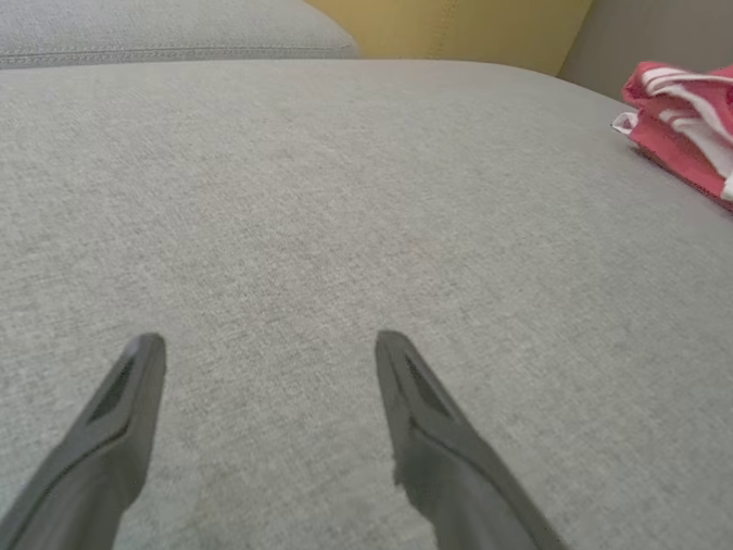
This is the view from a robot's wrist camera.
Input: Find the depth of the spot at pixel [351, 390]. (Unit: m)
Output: 0.139
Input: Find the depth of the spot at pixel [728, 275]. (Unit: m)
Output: 0.265
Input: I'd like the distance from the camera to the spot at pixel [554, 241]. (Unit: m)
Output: 0.236
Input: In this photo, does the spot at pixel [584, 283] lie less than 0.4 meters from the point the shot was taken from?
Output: yes
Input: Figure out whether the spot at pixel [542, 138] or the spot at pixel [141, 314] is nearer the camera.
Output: spot at pixel [141, 314]
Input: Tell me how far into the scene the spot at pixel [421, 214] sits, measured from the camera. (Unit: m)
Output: 0.219
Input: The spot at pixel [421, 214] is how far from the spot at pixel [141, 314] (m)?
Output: 0.122
